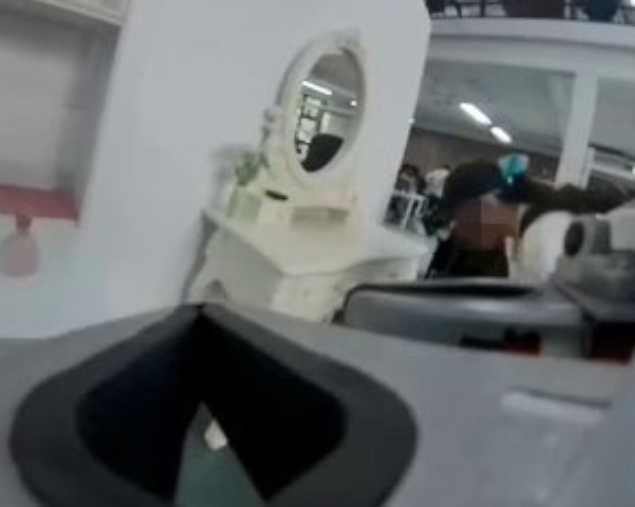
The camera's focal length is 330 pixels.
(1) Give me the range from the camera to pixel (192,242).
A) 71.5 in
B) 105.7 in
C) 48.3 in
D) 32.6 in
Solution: C
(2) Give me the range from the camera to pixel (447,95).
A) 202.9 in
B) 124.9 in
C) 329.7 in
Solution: A
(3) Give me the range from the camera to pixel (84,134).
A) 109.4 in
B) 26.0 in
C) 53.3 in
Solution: B
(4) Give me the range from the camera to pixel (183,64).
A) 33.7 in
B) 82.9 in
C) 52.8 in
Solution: A
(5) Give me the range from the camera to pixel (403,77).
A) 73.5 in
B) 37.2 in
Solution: A
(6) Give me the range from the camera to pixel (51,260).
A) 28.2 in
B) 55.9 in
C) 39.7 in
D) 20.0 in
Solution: D
